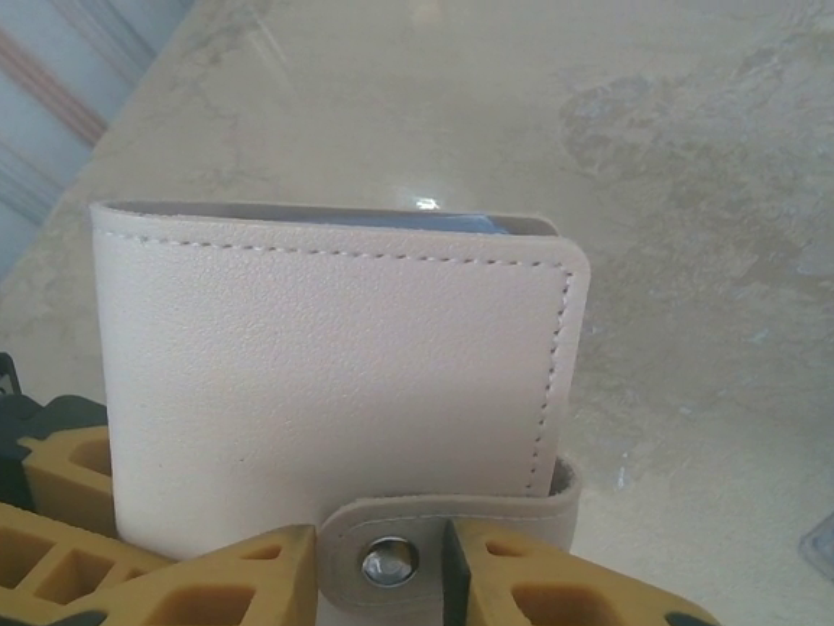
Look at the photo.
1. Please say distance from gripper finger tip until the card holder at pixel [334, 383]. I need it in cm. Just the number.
3
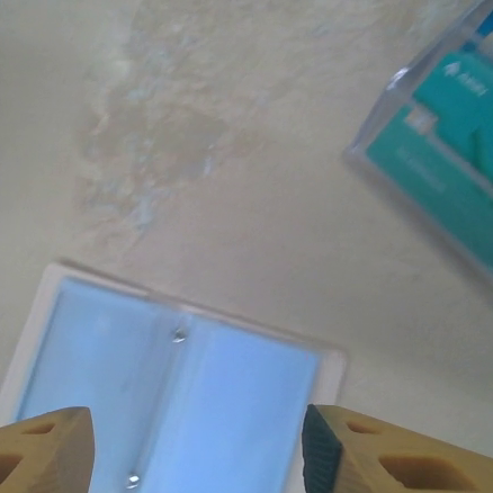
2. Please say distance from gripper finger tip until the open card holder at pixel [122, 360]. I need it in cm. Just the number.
14
